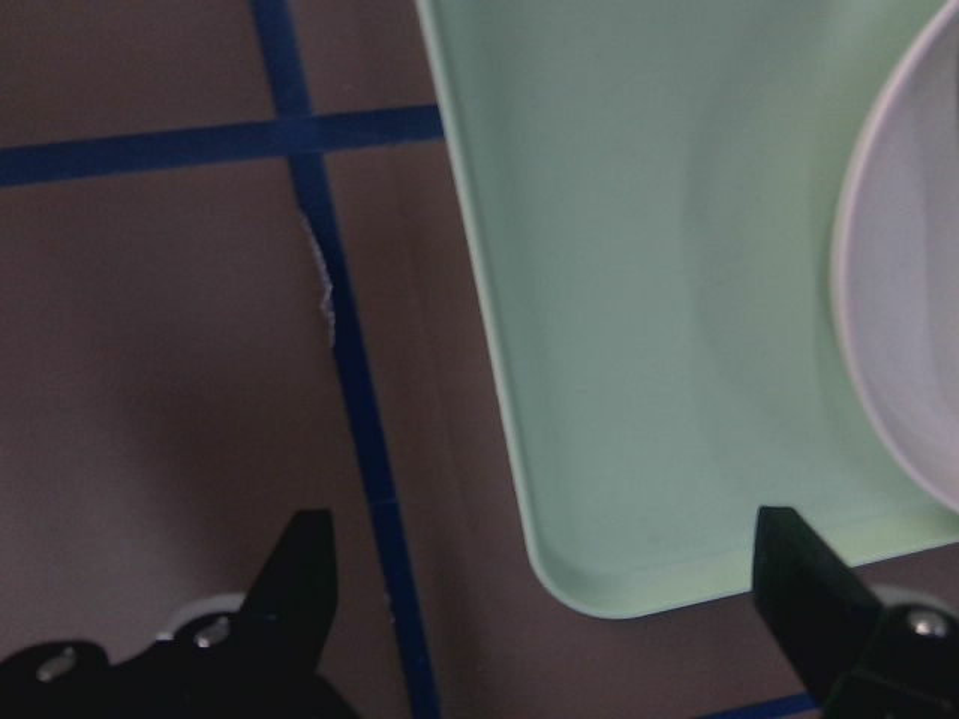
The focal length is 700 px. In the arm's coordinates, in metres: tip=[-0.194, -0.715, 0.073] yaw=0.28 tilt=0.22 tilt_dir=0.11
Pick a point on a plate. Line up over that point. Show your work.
Plate: at (896, 217)
Spot straight below the gripper: (482, 421)
Offset right in the picture ≈ 0.136 m
Offset up in the picture ≈ 0.062 m
Picture right, in the arm's axes = (cos(yaw), sin(yaw)) = (cos(0.28), sin(0.28)) = (0.961, 0.276)
Picture up, in the arm's axes = (-sin(yaw), cos(yaw)) = (-0.276, 0.961)
Move = offset right × picture right + offset up × picture up = 0.136 × (0.961, 0.276) + 0.062 × (-0.276, 0.961) = (0.114, 0.097) m
Goal = tip + move = (-0.194, -0.715) + (0.114, 0.097) = (-0.080, -0.618) m
Distance to move = √(0.114² + 0.097²) = 0.150 m
Lined up before the move (within 0.02 m)? 0.150 ≥ 0.02, so no
